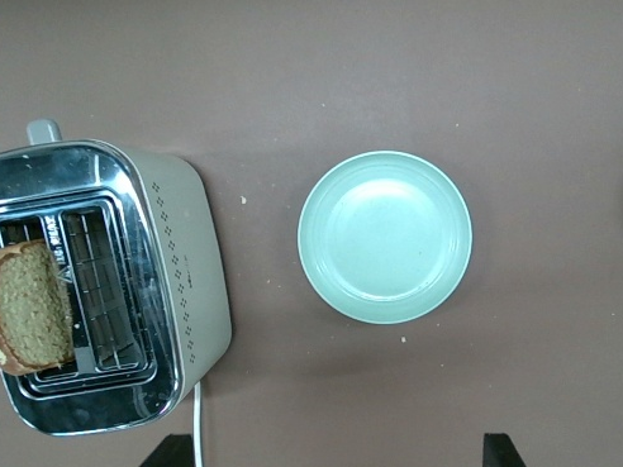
### Which side would I find the toaster seen at x=190, y=265 on relative to my fingers, left or right? Format: JSON
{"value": "left"}

### For the hand to aim right at the toaster seen at x=190, y=265, up or down according to its camera? Format: JSON
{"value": "up"}

### Find the distance between the toaster seen at x=190, y=265 and the camera. (in inches) Format: JSON
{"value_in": 18.7}

